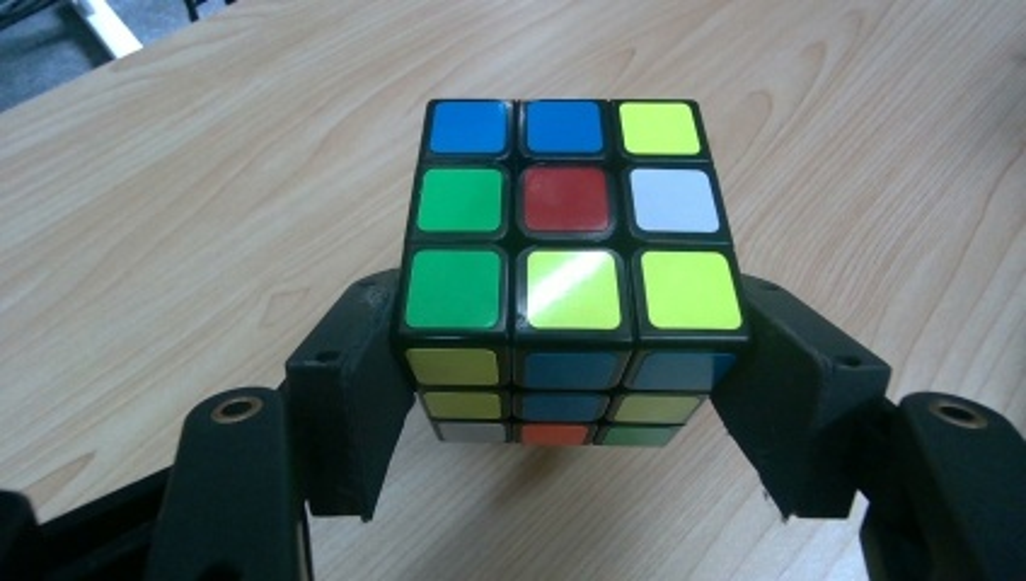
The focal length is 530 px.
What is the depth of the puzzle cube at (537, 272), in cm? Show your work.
Physical span: about 5.6 cm
Endpoints: (402, 272), (736, 272)
Span in pixels = 736 - 402 = 334 px
Distance = focal length * physical span / span in pixels = 530 * 5.6 / 334 = 8.9 cm
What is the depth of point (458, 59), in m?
0.260
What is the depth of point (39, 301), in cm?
19.9
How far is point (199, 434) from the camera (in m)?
0.062
